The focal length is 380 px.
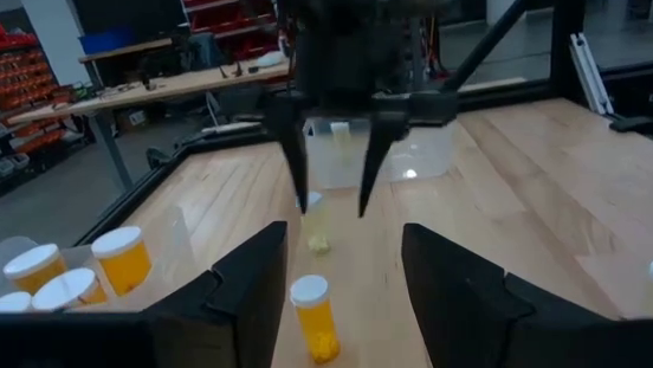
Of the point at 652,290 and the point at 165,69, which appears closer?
the point at 652,290

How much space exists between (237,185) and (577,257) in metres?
0.451

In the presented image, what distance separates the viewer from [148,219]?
0.546 m

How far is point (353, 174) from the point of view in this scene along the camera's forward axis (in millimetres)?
559

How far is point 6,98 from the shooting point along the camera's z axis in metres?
3.797

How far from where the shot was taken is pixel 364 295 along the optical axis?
1.110ft

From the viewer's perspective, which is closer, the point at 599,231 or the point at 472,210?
the point at 599,231

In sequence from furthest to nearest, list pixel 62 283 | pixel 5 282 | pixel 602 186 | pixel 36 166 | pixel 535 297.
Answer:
1. pixel 36 166
2. pixel 602 186
3. pixel 5 282
4. pixel 62 283
5. pixel 535 297

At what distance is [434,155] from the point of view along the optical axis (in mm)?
548

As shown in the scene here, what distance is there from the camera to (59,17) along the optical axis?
430.8 cm

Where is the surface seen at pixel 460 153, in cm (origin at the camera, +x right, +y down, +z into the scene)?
(19.6, -4.5, 56.2)

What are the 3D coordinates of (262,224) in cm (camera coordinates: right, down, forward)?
(-8.1, 5.0, 47.9)

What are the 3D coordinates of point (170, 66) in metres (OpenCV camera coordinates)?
(-1.309, -0.985, 3.164)

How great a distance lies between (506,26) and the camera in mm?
666

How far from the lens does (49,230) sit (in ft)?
8.665

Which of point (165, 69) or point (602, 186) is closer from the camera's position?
point (602, 186)

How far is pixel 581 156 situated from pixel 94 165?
4301 millimetres

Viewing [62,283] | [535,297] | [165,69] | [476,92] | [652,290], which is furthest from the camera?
[165,69]

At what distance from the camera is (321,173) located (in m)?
0.581

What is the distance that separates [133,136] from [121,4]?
4.726 ft

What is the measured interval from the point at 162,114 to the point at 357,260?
4431 millimetres

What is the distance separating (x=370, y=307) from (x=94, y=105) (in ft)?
8.451

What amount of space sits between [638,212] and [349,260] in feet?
0.927
